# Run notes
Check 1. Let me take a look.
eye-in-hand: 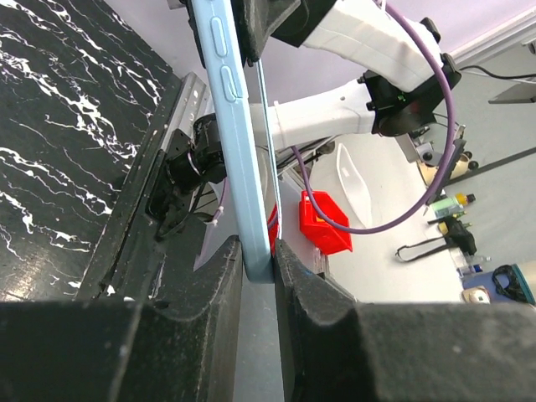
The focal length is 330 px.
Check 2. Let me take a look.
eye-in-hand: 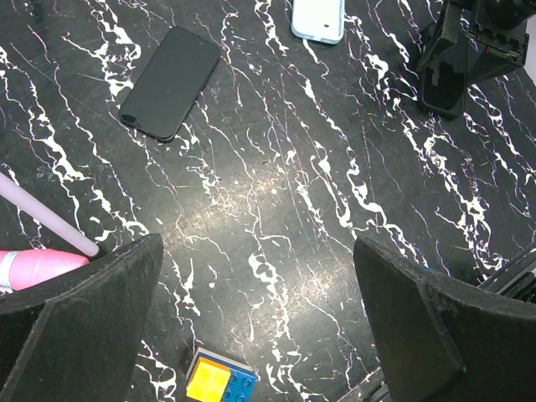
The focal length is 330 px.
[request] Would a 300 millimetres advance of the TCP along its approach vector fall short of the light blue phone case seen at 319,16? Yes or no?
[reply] Yes
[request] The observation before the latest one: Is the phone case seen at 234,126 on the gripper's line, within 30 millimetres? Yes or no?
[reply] No
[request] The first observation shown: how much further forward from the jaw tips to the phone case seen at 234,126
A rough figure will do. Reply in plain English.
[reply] Ignoring sideways offset, the phone case seen at 234,126 is ahead of the fingertips along the gripper's axis by 11 millimetres.
